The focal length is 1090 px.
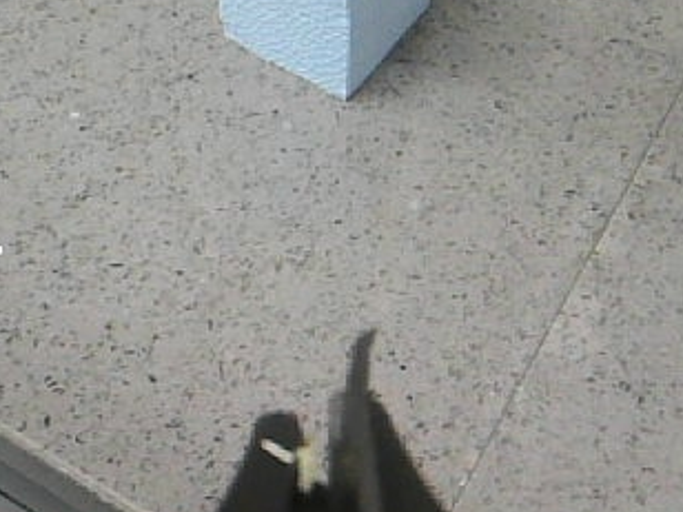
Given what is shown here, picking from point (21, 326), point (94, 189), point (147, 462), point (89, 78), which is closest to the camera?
point (147, 462)

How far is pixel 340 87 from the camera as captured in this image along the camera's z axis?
16.20 inches

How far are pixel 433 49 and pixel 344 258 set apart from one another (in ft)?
0.337

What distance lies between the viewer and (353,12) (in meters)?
0.377

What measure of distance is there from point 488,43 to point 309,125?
0.082 meters

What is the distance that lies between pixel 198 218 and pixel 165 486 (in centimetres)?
9.8

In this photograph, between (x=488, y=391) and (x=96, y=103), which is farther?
(x=96, y=103)

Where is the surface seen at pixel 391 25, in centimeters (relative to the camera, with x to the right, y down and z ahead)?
(1.9, -8.8, 41.4)

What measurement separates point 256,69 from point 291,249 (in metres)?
0.084

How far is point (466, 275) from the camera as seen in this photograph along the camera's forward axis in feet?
1.238

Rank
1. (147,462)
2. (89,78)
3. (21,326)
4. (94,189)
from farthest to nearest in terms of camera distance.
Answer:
(89,78) → (94,189) → (21,326) → (147,462)

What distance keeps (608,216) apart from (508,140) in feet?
0.151

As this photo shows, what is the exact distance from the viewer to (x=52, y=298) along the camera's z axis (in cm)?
36.9

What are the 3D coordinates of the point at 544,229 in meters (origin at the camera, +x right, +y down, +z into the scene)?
(0.071, -0.010, 0.387)

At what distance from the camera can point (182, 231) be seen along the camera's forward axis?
1.258 ft

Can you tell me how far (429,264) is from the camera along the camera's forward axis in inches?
14.92

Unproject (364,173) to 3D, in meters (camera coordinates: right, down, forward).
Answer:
(0.009, -0.030, 0.398)

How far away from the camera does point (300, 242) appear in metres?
0.382

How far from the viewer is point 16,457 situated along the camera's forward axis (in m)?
0.350

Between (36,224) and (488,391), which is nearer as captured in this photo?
(488,391)

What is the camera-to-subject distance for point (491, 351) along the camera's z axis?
36.3cm

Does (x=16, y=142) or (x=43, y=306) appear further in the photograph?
(x=16, y=142)

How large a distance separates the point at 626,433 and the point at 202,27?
0.731 feet
